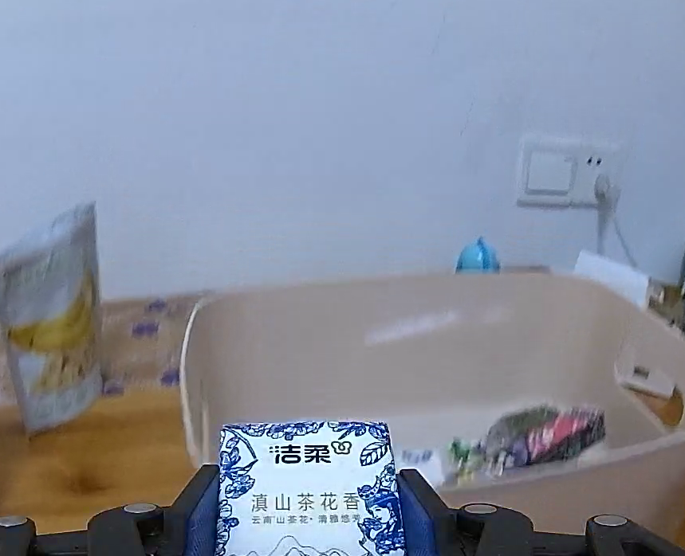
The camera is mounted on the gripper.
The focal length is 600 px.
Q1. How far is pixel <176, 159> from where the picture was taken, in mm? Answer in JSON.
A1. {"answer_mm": 614}

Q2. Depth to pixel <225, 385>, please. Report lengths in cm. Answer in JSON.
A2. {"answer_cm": 38.9}

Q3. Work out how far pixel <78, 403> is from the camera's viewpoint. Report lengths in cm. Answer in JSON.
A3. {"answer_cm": 43.8}

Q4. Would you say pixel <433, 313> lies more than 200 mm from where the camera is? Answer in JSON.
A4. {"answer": true}

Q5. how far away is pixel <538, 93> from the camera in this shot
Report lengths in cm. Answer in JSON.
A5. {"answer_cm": 70.8}

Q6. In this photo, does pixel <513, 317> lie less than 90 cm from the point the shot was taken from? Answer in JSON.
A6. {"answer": true}

